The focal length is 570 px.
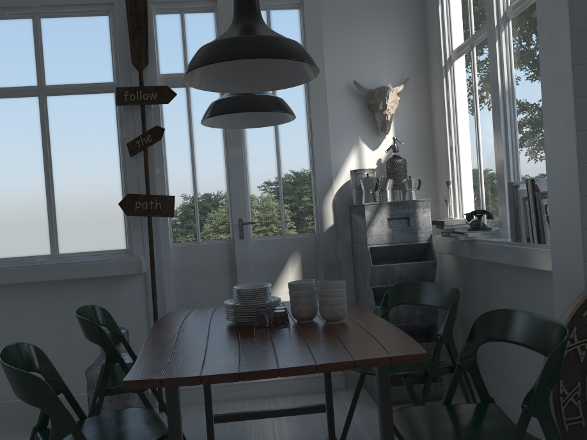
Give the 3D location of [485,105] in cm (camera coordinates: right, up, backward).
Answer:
(135, 81, -401)

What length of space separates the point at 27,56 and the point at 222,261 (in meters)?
2.32

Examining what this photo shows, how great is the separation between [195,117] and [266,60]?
1993 mm

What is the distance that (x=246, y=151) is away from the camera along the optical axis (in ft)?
15.8

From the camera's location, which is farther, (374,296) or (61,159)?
(61,159)

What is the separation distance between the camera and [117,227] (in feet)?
15.5

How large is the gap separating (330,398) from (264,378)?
1.77 m

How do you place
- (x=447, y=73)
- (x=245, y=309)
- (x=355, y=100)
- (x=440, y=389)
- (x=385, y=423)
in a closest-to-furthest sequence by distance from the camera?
(x=385, y=423) < (x=245, y=309) < (x=440, y=389) < (x=447, y=73) < (x=355, y=100)

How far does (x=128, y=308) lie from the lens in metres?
4.67

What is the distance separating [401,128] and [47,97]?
2.97 meters

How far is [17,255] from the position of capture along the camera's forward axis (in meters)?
4.65

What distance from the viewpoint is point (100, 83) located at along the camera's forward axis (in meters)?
4.71

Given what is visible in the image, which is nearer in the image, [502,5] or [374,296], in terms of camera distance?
[502,5]

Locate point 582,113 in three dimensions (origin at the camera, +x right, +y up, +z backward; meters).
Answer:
(1.30, 0.48, -2.56)

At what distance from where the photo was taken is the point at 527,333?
2.34 m

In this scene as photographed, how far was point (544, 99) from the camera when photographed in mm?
2800

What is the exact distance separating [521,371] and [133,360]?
2518mm

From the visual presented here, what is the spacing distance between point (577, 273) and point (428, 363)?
1012 millimetres

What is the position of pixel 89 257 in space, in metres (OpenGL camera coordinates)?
(-1.68, -0.31, -4.66)

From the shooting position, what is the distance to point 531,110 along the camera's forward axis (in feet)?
11.1

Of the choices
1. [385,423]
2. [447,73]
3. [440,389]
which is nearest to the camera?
[385,423]

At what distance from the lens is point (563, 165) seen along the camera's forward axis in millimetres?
2678

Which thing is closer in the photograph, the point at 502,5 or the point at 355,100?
the point at 502,5
